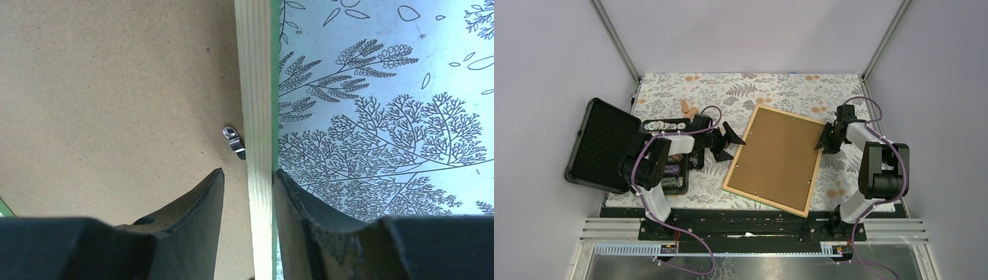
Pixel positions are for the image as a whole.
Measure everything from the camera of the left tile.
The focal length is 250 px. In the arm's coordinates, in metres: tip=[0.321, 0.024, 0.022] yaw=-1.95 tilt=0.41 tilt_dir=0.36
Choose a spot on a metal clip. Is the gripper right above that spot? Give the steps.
Metal clip: pixel (234, 142)
Where the gripper would land: (252, 165)
Offset right in the image ≈ -0.013 m
Offset up in the image ≈ 0.011 m
Image right, in the arm's axes = (cos(yaw), sin(yaw)) = (cos(-1.95), sin(-1.95)) = (-0.370, -0.929)
Image up, in the arm's axes = (-sin(yaw), cos(yaw)) = (0.929, -0.370)
Move = offset right × image right + offset up × image up = -0.013 × (-0.370, -0.929) + 0.011 × (0.929, -0.370) = (0.015, 0.008) m
Goal = tip + move = (0.321, 0.024) + (0.015, 0.008) = (0.336, 0.032) m
Distance to move = √(0.015² + 0.008²) = 0.017 m
Lined up (within 0.02 m)? 0.017 < 0.02, so yes
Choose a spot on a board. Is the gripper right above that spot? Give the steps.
Board: pixel (116, 87)
Where the gripper would land: (252, 165)
Offset right in the image ≈ -0.094 m
Offset up in the image ≈ 0.039 m
Image right, in the arm's axes = (cos(yaw), sin(yaw)) = (cos(-1.95), sin(-1.95)) = (-0.370, -0.929)
Image up, in the arm's axes = (-sin(yaw), cos(yaw)) = (0.929, -0.370)
Move = offset right × image right + offset up × image up = -0.094 × (-0.370, -0.929) + 0.039 × (0.929, -0.370) = (0.071, 0.073) m
Goal = tip + move = (0.321, 0.024) + (0.071, 0.073) = (0.392, 0.097) m
Distance to move = √(0.071² + 0.073²) = 0.102 m
Lined up (within 0.02 m)? 0.102 ≥ 0.02, so no
